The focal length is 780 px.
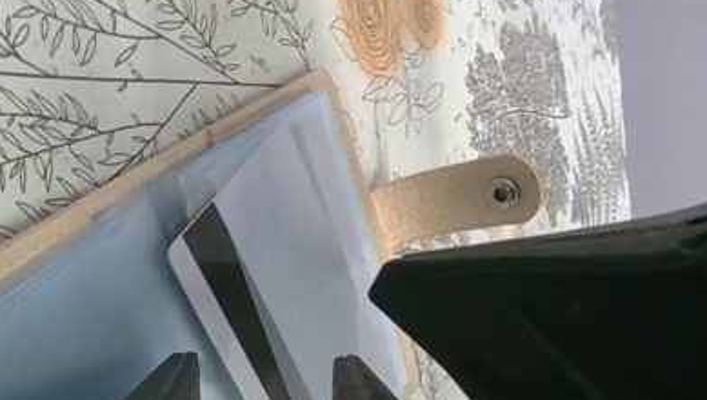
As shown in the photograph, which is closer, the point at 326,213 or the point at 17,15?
the point at 17,15

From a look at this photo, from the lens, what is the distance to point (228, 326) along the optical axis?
0.535ft

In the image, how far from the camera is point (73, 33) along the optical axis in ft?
0.484

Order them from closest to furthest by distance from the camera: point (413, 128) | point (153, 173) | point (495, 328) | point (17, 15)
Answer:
1. point (17, 15)
2. point (153, 173)
3. point (495, 328)
4. point (413, 128)

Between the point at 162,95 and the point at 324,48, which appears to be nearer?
the point at 162,95

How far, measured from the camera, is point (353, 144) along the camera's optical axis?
236 mm

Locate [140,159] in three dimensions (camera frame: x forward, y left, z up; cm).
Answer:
(15.9, 4.4, 0.8)

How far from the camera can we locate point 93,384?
138 millimetres

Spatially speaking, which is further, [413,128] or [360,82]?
[413,128]

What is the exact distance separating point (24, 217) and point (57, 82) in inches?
1.05

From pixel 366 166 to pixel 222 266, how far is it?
0.088 m

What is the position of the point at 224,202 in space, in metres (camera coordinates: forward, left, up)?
(0.171, 0.029, -0.001)

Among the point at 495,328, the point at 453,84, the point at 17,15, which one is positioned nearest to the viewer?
the point at 17,15

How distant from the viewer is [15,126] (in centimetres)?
13.3

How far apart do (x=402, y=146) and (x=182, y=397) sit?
0.522 ft

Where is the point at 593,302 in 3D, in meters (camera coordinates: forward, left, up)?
(0.165, -0.049, -0.022)

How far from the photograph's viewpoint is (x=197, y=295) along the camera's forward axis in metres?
0.157

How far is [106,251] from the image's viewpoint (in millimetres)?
144

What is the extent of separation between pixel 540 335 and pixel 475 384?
2.1cm

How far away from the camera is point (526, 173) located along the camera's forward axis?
0.227m

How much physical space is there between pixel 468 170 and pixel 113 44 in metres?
0.114

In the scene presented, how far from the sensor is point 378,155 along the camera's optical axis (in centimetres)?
25.1
